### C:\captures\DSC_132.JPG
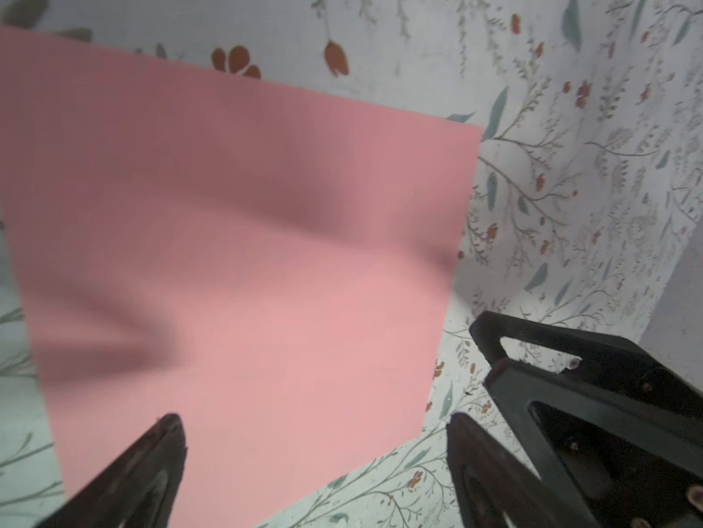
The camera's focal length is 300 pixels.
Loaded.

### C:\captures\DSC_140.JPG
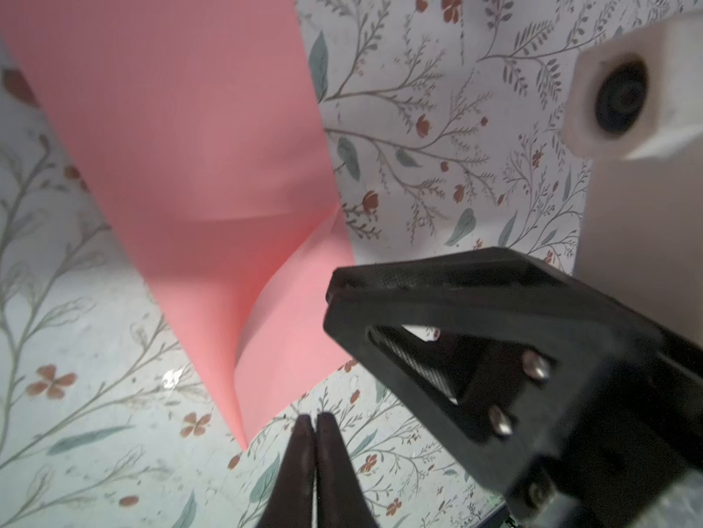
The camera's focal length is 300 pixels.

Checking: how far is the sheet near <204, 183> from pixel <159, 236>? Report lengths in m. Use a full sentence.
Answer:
The sheet near <204, 183> and pixel <159, 236> are 0.027 m apart.
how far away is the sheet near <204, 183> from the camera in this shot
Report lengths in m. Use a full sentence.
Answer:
The sheet near <204, 183> is at a depth of 0.116 m.
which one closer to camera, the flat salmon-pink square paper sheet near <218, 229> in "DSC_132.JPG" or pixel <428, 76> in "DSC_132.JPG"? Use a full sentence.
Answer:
In the depth comparison of the flat salmon-pink square paper sheet near <218, 229> in "DSC_132.JPG" and pixel <428, 76> in "DSC_132.JPG", the closer one is the flat salmon-pink square paper sheet near <218, 229> in "DSC_132.JPG".
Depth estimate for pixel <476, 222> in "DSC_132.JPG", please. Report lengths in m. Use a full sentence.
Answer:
The camera depth at pixel <476, 222> in "DSC_132.JPG" is 0.189 m.
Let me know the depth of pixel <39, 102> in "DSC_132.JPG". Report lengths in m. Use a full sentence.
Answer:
Seen from the camera, pixel <39, 102> in "DSC_132.JPG" lies at a depth of 0.066 m.
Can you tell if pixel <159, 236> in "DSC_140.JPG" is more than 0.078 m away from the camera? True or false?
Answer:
true
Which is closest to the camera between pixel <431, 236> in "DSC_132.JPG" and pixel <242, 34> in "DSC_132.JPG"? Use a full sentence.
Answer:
In the depth comparison of pixel <431, 236> in "DSC_132.JPG" and pixel <242, 34> in "DSC_132.JPG", the closer one is pixel <242, 34> in "DSC_132.JPG".
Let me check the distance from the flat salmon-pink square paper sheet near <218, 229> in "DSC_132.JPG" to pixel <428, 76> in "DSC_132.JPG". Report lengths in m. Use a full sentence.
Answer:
From the flat salmon-pink square paper sheet near <218, 229> in "DSC_132.JPG" to pixel <428, 76> in "DSC_132.JPG" it is 0.112 m.
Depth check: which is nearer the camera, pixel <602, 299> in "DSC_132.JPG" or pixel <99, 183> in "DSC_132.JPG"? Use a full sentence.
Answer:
Pixel <602, 299> in "DSC_132.JPG" and pixel <99, 183> in "DSC_132.JPG" differ in depth, and the closer of them is pixel <99, 183> in "DSC_132.JPG".
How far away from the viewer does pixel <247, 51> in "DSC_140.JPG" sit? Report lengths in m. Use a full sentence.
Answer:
The picture puts pixel <247, 51> in "DSC_140.JPG" at a depth of 0.114 m.
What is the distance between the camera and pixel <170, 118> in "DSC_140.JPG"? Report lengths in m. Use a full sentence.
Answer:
Seen from the camera, pixel <170, 118> in "DSC_140.JPG" lies at a depth of 0.104 m.
